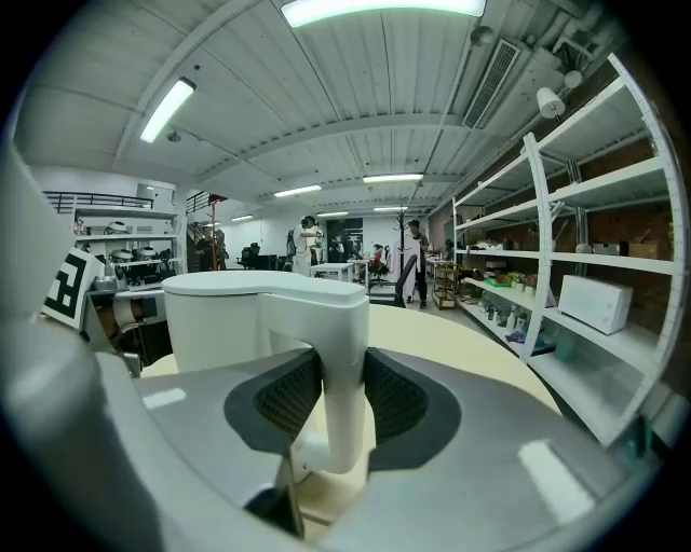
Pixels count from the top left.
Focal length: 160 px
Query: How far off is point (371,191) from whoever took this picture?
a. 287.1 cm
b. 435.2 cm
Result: b
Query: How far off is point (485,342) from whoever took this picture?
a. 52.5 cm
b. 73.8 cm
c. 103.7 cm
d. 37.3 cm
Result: d
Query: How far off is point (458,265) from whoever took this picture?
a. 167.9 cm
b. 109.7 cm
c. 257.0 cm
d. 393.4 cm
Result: c
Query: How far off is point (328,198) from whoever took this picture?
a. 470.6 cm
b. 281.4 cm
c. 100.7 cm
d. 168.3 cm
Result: a
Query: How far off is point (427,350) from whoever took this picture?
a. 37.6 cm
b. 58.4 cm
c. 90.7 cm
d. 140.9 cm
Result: a
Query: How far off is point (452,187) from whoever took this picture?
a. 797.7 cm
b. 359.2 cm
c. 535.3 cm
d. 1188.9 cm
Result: b
